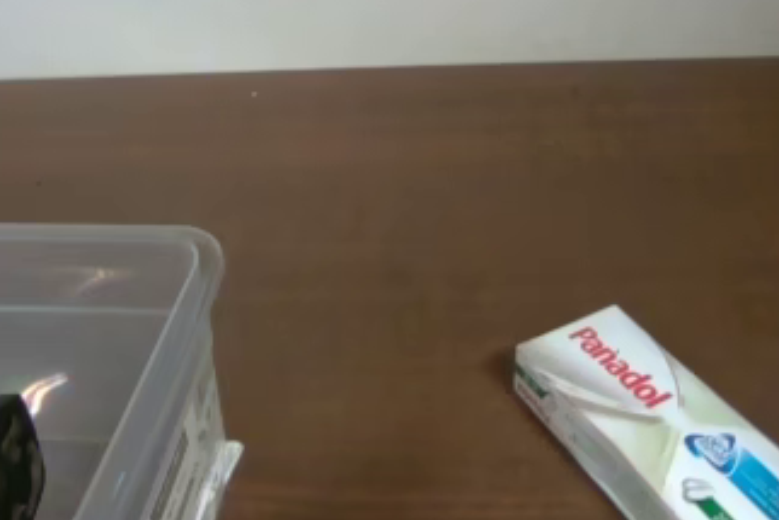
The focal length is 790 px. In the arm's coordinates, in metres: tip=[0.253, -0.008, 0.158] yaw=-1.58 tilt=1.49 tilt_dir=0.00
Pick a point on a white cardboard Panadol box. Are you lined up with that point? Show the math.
White cardboard Panadol box: at (690, 458)
Spot straight below the gripper: below the picture
Gap right in the picture ≈ 0.084 m
Gap up in the picture ≈ 0.110 m
Picture right, in the arm's axes = (cos(yaw), sin(yaw)) = (cos(-1.58), sin(-1.58)) = (-0.009, -1.000)
Picture up, in the arm's axes = (-sin(yaw), cos(yaw)) = (1.000, -0.009)
Move = gap right * picture right + gap up * picture up = 0.084 * (-0.009, -1.000) + 0.110 * (1.000, -0.009) = (0.109, -0.085) m
Target = tip + move = (0.253, -0.008) + (0.109, -0.085) = (0.362, -0.093) m
Length of the move = sqrt(0.109^2 + (-0.085)^2) = 0.138 m
Lined up (within 0.02 m)? 0.138 >= 0.02, so no
